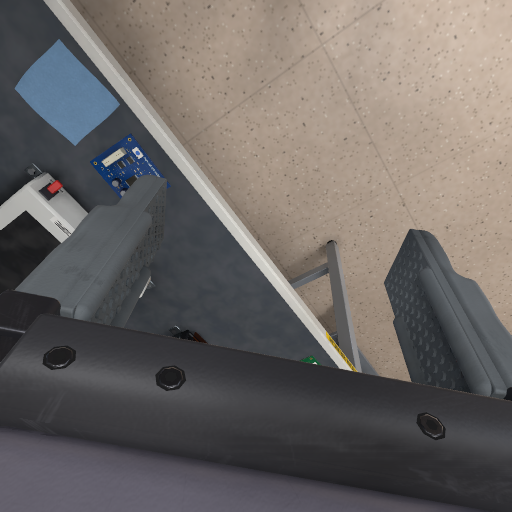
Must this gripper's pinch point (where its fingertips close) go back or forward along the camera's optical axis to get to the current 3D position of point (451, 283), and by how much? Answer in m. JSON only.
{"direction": "back", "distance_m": 0.036}

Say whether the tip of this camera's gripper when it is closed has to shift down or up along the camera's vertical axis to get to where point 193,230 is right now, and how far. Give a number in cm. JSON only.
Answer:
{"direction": "up", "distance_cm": 4.0}

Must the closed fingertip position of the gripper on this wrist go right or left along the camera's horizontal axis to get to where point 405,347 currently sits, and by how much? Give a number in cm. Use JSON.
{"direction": "right", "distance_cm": 3.9}

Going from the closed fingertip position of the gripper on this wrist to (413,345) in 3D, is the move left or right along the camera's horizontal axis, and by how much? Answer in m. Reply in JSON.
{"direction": "right", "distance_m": 0.042}

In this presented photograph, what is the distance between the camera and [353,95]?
4.487 ft

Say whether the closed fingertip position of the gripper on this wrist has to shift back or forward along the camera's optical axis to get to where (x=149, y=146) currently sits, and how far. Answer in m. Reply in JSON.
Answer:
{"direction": "forward", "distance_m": 0.493}

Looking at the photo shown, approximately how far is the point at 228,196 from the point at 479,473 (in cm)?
160.9

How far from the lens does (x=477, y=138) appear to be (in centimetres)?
141.6

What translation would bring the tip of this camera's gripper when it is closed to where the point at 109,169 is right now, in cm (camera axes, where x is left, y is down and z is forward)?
(27.2, -14.5, 52.0)

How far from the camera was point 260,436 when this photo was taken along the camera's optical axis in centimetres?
5.5

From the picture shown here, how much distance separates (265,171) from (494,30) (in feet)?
2.931

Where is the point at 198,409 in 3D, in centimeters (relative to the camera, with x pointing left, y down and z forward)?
(0.9, 2.3, 5.7)

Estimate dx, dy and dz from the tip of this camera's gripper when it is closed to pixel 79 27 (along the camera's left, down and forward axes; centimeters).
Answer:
(27.1, -32.8, 40.4)

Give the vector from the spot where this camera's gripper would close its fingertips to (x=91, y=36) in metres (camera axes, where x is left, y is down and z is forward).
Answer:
(0.259, -0.322, 0.416)

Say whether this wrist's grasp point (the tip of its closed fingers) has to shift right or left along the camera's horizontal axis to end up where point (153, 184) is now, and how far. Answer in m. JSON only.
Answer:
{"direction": "left", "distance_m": 0.048}

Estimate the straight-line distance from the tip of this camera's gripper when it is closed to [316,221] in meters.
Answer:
1.540

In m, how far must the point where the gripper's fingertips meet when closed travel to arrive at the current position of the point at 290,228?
1.553

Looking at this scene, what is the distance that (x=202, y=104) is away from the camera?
142.8 centimetres

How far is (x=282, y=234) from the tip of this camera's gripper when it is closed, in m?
1.569

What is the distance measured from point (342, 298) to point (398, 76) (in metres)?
0.806
